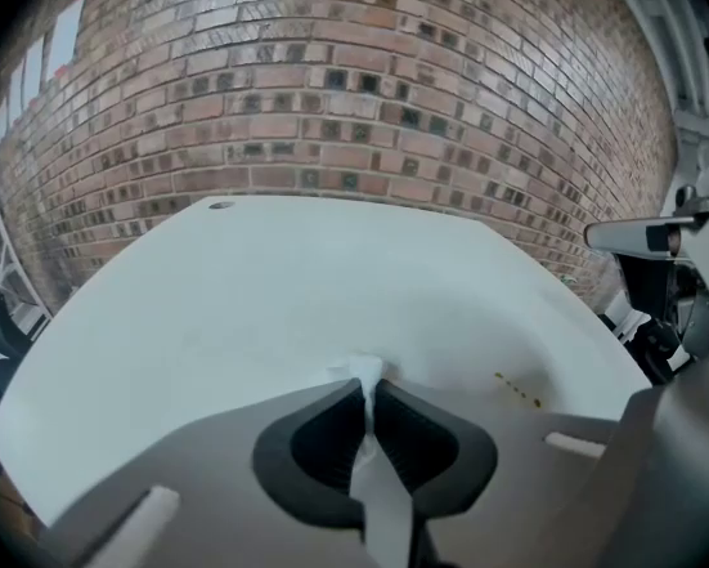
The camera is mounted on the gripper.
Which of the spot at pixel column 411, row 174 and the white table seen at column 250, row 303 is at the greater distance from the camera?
the spot at pixel column 411, row 174

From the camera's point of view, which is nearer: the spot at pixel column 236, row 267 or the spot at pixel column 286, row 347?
the spot at pixel column 286, row 347

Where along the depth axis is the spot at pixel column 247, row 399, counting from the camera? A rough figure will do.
98 mm

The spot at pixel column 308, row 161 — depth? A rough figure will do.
425 mm

